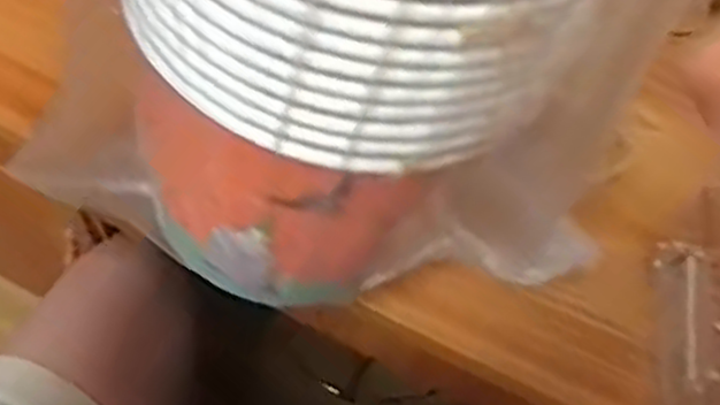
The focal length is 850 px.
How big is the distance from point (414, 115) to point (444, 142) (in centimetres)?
1.9

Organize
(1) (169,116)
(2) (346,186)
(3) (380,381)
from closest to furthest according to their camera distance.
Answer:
(2) (346,186) → (1) (169,116) → (3) (380,381)

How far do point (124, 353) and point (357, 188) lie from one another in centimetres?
57.1

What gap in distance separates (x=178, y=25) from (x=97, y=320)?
57.0 centimetres

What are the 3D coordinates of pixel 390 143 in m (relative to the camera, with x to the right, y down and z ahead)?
(0.009, -0.019, 0.274)

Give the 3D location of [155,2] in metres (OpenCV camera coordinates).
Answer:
(-0.063, -0.061, 0.261)

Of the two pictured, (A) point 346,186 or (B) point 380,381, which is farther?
(B) point 380,381

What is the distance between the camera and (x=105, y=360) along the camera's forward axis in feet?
2.590

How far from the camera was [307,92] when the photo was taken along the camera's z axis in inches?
10.07

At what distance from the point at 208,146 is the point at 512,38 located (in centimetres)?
12.7

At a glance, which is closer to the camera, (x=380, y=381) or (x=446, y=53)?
(x=446, y=53)

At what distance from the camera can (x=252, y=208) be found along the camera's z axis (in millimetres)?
324

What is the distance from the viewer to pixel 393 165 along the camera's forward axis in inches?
11.10

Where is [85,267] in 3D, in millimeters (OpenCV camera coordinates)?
(-247, 58, 748)

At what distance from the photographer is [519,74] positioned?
0.875 feet

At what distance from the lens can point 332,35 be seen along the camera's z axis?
237mm

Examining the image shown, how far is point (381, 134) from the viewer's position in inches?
10.64

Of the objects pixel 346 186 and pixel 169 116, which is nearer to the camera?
pixel 346 186

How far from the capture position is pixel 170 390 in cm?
85.4

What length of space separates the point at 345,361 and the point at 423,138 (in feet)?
3.267

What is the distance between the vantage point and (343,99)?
0.842 feet

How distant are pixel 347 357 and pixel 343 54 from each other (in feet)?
3.386

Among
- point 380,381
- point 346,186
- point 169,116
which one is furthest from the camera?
point 380,381
